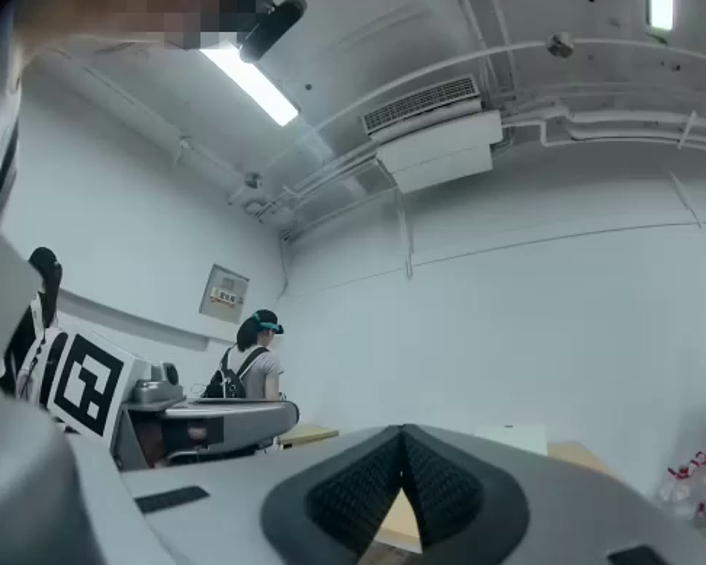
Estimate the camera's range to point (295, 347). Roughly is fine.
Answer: 248 centimetres
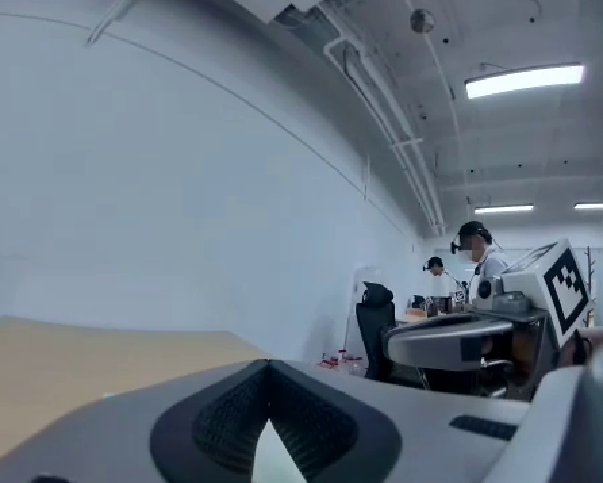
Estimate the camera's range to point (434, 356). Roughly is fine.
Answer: 13 centimetres
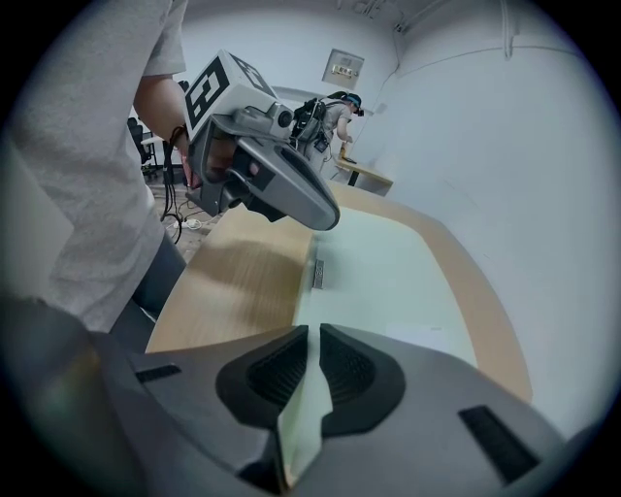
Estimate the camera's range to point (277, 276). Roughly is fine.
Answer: 21 centimetres
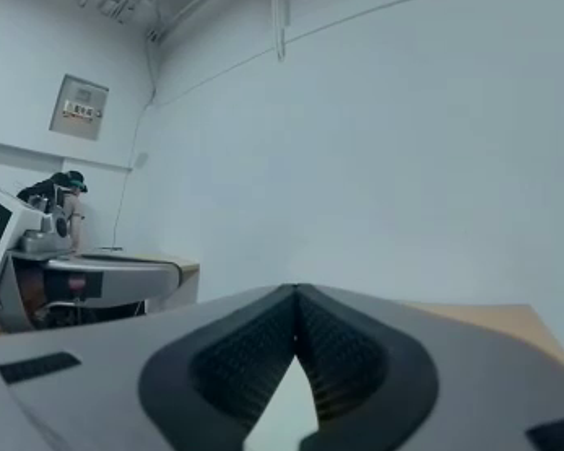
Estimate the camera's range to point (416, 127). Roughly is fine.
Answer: 89 centimetres
